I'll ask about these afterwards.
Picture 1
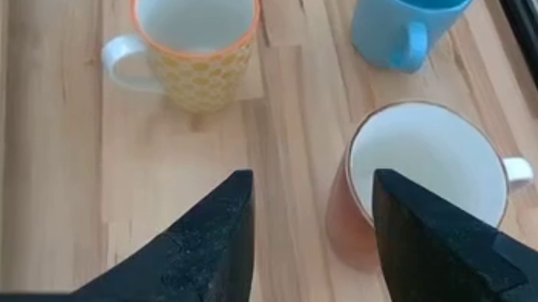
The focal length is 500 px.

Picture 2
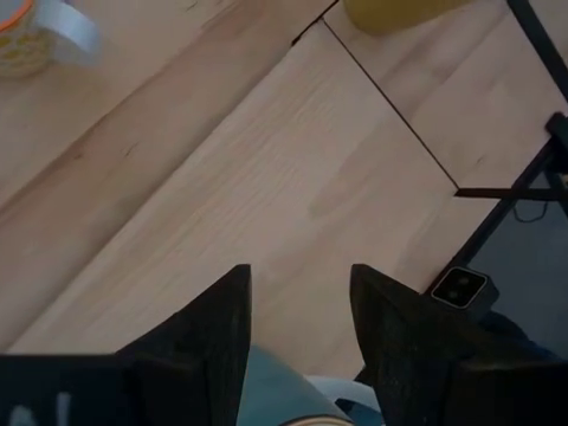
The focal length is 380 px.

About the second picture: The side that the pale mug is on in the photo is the left.
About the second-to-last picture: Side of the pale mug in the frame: right.
